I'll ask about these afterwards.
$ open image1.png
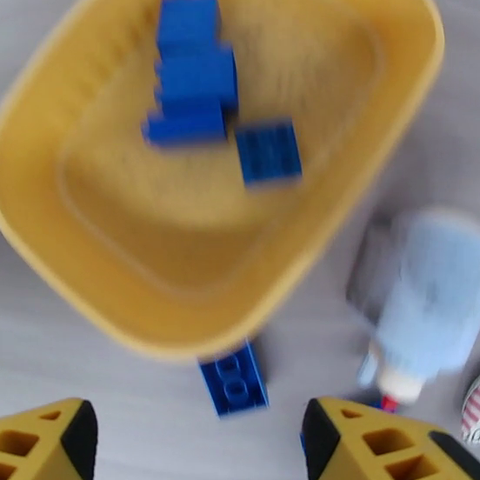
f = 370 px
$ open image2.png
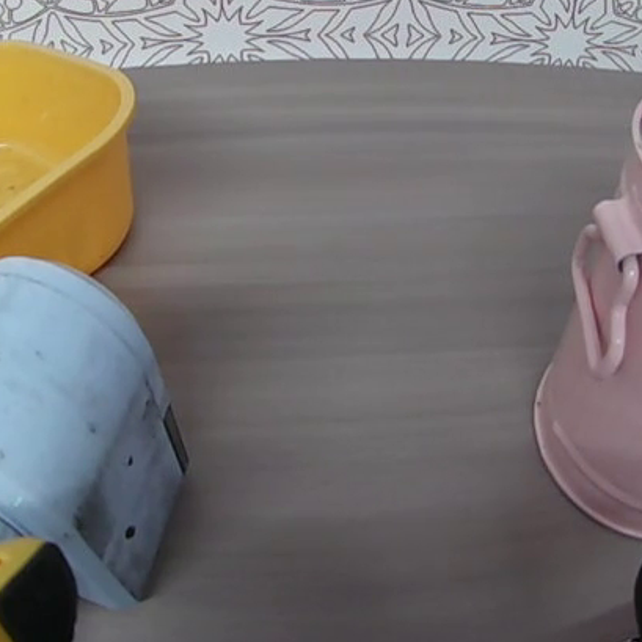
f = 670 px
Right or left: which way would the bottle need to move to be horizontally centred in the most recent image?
Right
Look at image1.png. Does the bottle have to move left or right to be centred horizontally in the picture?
Left
